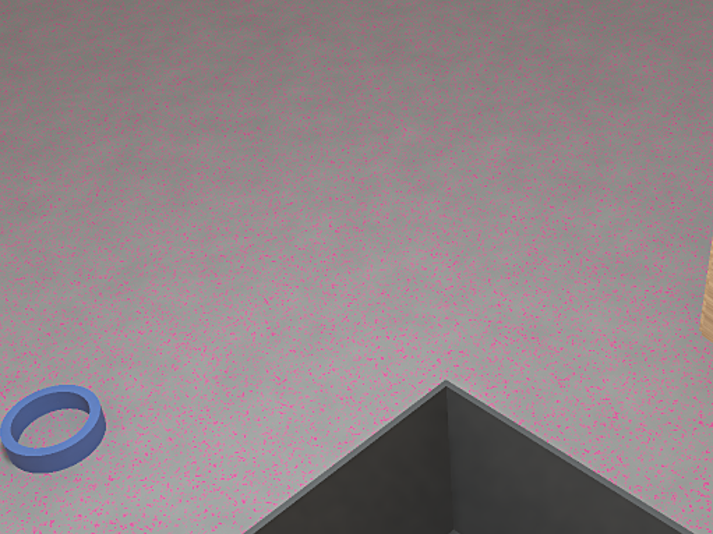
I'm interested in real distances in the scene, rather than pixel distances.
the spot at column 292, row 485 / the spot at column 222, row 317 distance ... 26.8 centimeters
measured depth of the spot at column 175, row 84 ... 161.2 centimeters
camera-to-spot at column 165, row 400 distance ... 100.6 centimeters
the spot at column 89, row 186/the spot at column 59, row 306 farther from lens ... the spot at column 89, row 186
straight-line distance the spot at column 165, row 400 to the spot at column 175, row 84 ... 75.3 centimeters
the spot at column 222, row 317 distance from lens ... 110.8 centimeters
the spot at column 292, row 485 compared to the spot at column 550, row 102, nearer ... the spot at column 292, row 485
